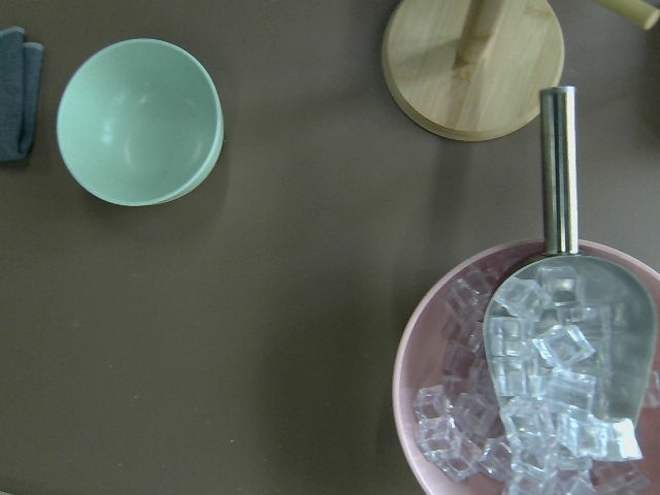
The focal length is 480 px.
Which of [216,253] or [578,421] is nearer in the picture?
[578,421]

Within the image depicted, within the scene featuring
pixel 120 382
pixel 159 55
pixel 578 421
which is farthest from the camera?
pixel 120 382

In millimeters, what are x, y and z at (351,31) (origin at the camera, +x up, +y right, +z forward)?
(190, 17, 421)

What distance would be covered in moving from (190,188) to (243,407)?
0.615 ft

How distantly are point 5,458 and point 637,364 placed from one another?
503 mm

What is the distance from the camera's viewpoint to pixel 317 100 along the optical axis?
0.42 metres

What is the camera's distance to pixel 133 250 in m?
0.42

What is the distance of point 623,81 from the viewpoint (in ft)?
1.29

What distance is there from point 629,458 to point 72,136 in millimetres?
456

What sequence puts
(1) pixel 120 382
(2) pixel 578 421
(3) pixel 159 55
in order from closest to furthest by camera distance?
(2) pixel 578 421 < (3) pixel 159 55 < (1) pixel 120 382

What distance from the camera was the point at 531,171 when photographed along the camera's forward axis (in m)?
0.39

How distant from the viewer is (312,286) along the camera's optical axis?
403 millimetres

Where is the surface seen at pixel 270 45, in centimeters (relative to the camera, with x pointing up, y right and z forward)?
(17.9, -5.4, 42.7)

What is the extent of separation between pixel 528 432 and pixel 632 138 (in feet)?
0.84

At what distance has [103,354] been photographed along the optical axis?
416 millimetres

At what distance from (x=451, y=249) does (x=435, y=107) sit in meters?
0.12

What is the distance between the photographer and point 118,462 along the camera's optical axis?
1.332 feet

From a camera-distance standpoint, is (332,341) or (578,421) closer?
(578,421)

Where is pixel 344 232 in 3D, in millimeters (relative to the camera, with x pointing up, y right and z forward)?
(11, 12, 405)

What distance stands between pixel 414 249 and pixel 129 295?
0.822 feet

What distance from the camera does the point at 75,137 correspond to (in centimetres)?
38.8

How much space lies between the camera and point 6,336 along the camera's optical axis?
1.401 feet

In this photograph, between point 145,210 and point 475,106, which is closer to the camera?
point 475,106
